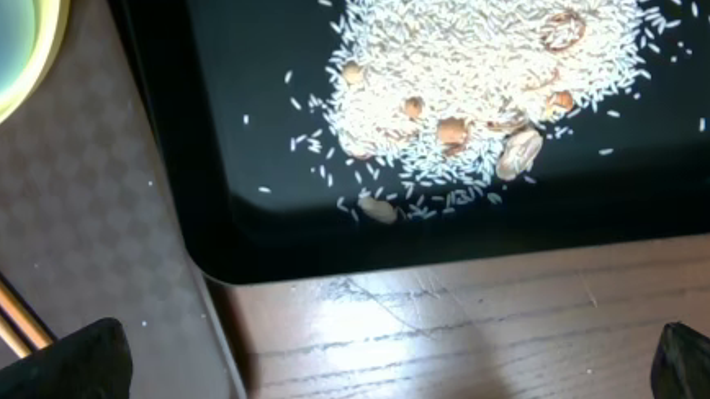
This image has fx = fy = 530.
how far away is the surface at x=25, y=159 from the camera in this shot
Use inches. 11.6
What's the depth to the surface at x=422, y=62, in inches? 9.6
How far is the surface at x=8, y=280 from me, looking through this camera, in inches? 12.5
